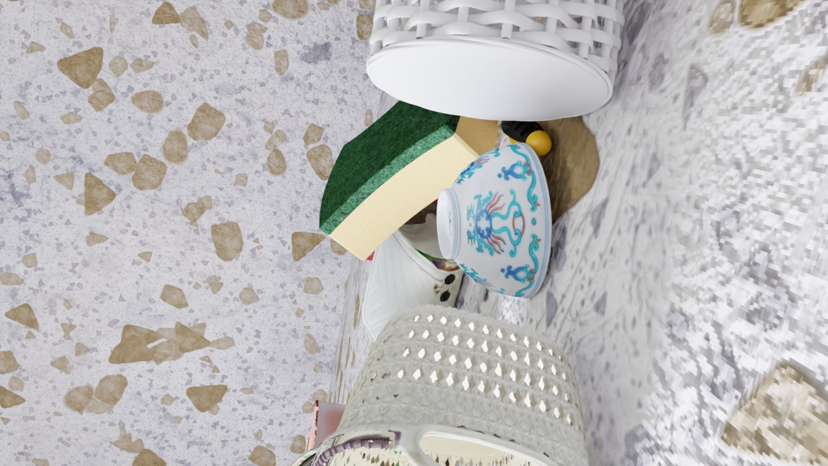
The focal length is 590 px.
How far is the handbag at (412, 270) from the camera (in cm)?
83.0
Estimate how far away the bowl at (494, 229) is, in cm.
54.7
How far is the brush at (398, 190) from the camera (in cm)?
77.6
